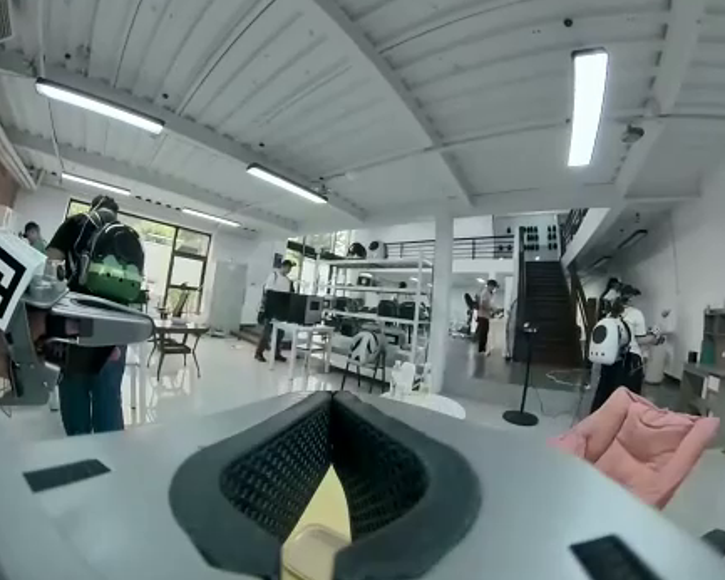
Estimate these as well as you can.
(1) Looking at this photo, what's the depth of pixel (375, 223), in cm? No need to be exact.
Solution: I'd estimate 456 centimetres.
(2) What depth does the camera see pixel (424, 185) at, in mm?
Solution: Roughly 3417 millimetres from the viewpoint.
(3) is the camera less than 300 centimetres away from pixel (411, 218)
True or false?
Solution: false
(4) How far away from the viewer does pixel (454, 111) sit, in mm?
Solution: Estimated at 1894 millimetres.
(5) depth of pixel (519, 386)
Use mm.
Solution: The camera is 3011 millimetres from pixel (519, 386).
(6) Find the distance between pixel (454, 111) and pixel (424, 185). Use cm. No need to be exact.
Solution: ~153 centimetres
